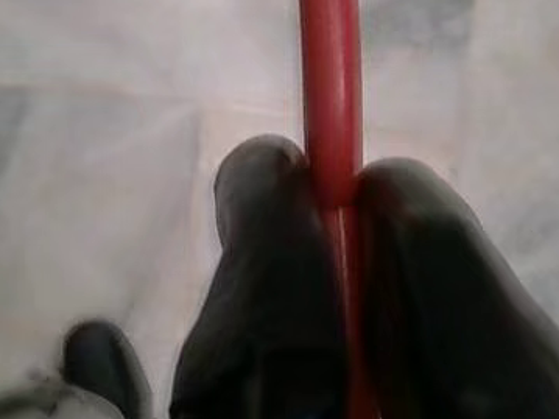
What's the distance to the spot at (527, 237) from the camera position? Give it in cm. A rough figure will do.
71 cm.
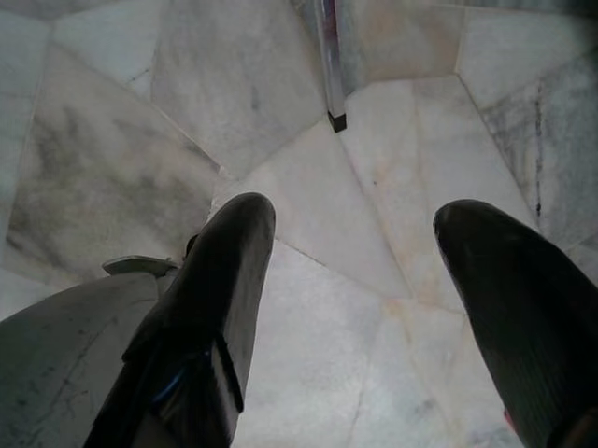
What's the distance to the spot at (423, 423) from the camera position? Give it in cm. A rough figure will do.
68 cm.
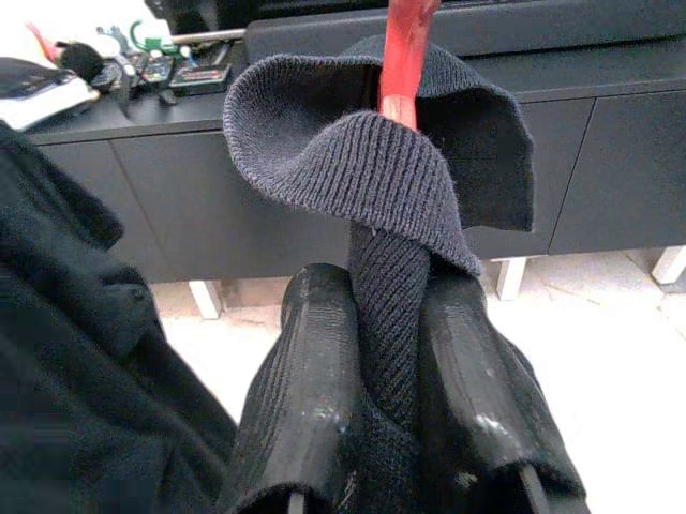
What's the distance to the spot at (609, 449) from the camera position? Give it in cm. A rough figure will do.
79 cm.
